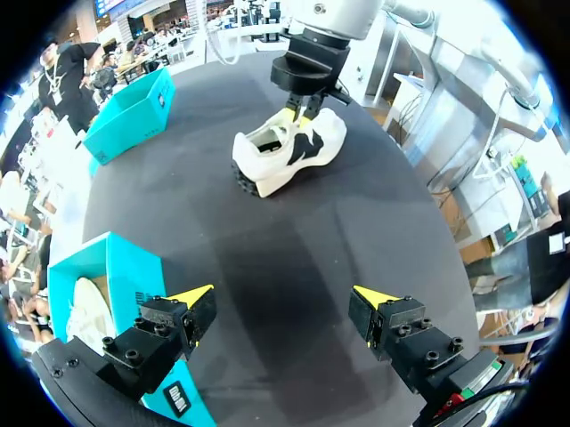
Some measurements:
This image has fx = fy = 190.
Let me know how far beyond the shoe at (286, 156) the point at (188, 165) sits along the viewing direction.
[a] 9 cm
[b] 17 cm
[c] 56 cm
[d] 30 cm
a

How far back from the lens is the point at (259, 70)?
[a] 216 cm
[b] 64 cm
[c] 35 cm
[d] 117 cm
b

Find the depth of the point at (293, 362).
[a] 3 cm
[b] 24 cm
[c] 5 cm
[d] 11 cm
b

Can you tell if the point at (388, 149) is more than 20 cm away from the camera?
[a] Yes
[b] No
a

